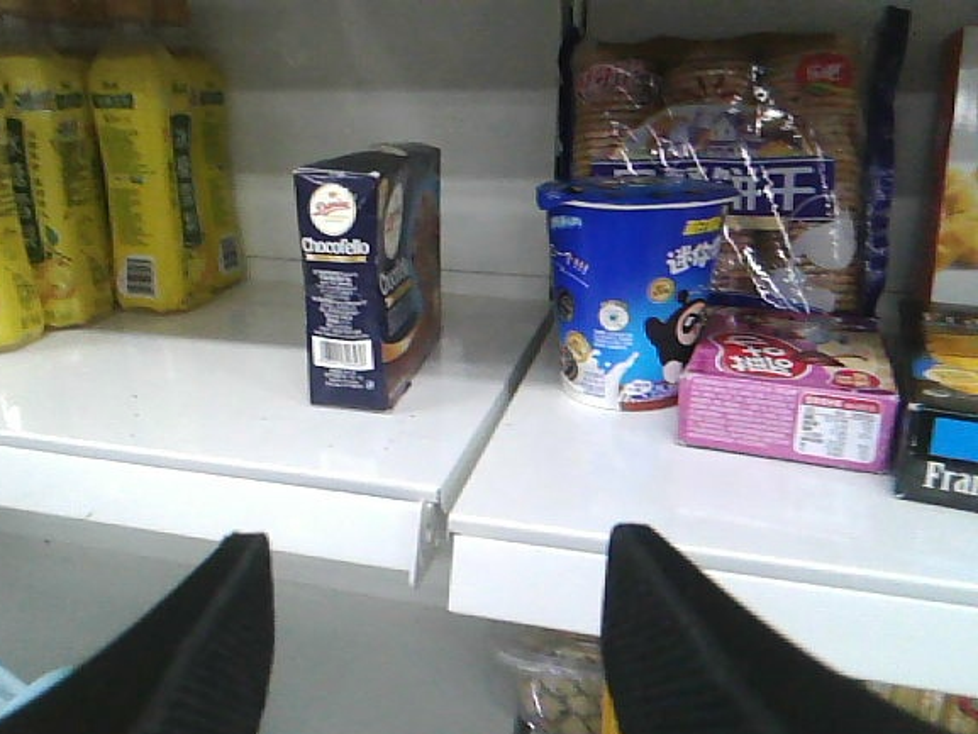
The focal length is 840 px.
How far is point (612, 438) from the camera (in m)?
0.396
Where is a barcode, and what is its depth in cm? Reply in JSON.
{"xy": [339, 355], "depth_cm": 41.6}
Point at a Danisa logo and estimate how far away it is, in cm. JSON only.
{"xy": [331, 207], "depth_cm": 39.2}
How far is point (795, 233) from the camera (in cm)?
50.7
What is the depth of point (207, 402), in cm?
44.8
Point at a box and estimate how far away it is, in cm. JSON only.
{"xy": [787, 385], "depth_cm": 36.0}
